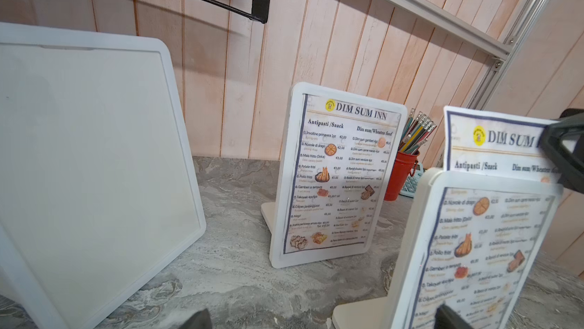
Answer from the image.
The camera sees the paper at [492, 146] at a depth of 0.145 m.
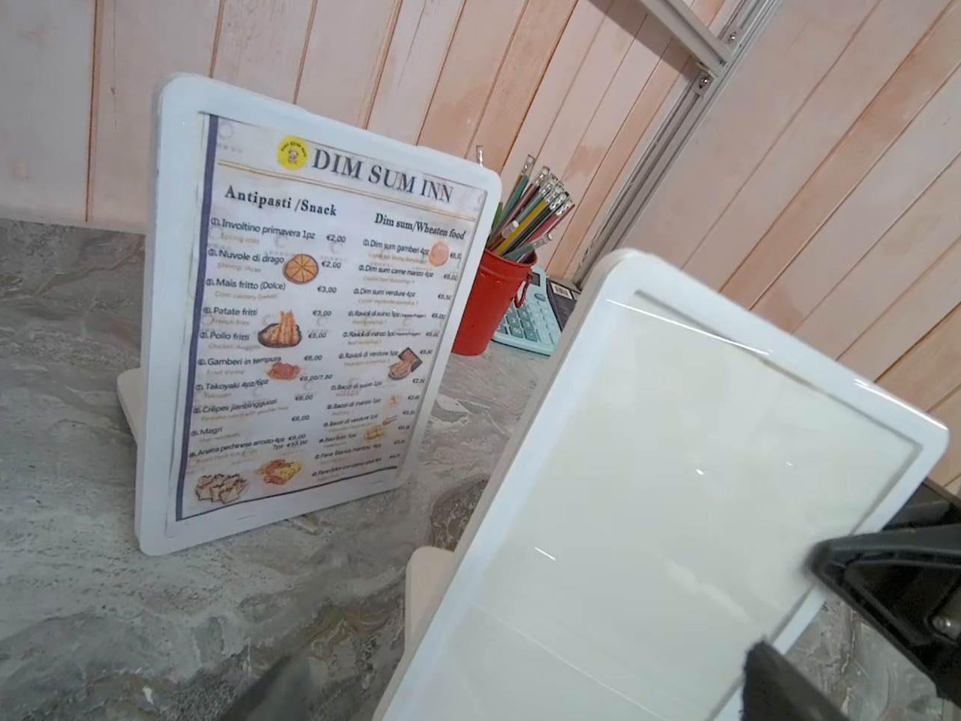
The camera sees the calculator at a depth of 0.632 m.
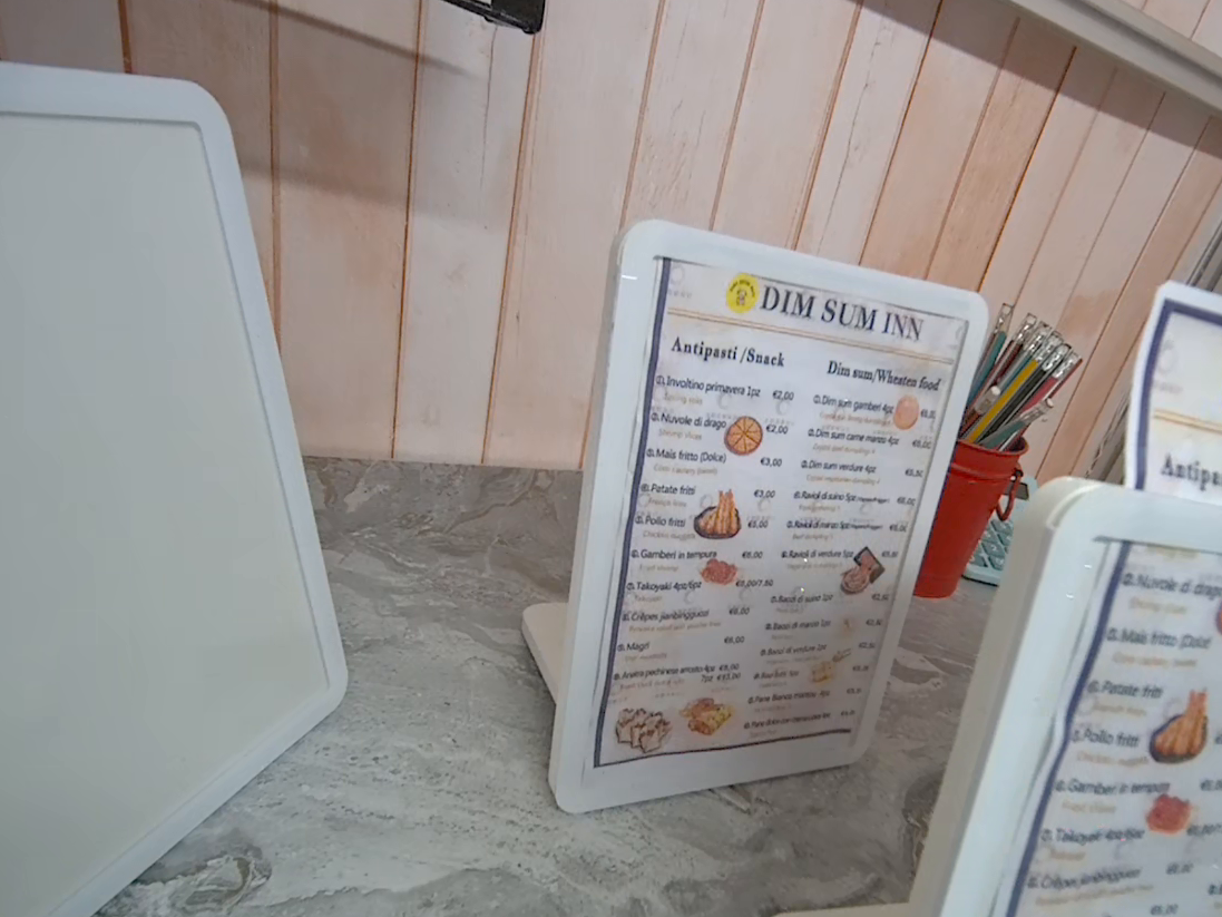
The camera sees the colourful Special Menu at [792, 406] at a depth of 0.273 m.
